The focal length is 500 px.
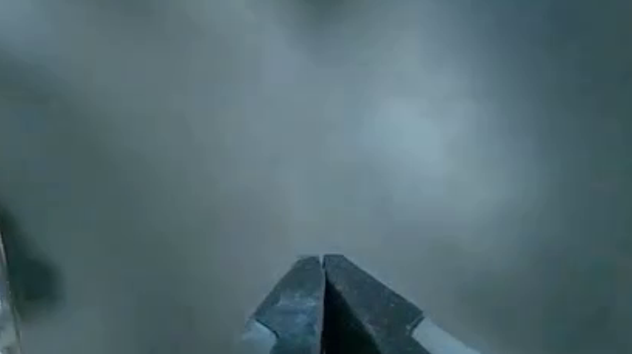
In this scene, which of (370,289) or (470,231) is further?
(470,231)

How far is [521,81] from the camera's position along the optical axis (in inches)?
9.13

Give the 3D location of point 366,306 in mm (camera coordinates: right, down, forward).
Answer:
(8, 20, 79)

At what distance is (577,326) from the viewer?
0.695ft

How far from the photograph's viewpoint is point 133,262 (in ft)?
0.968

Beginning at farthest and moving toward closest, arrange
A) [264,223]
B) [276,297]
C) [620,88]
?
[264,223], [620,88], [276,297]

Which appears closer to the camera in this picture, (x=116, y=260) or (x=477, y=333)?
(x=477, y=333)

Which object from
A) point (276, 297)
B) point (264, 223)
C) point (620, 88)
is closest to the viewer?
point (276, 297)

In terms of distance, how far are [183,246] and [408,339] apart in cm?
23.3

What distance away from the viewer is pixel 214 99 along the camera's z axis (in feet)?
0.948

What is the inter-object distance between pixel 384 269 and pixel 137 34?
0.700 feet

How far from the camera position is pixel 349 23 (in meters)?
0.265

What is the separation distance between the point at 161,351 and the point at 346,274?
8.85 inches

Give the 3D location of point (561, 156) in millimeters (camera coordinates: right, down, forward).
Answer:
(104, -8, 223)

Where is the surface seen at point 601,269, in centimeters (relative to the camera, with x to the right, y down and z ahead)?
(11.6, 3.8, 21.2)

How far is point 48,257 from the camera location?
0.321 m

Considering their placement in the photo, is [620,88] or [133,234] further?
[133,234]

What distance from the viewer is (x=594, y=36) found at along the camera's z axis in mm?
224

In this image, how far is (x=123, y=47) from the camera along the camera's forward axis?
32.0cm

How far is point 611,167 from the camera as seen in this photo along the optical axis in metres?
0.215

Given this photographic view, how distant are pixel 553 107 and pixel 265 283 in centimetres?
15.9

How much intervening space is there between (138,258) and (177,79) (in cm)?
11.0

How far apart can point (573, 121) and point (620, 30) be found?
0.042m
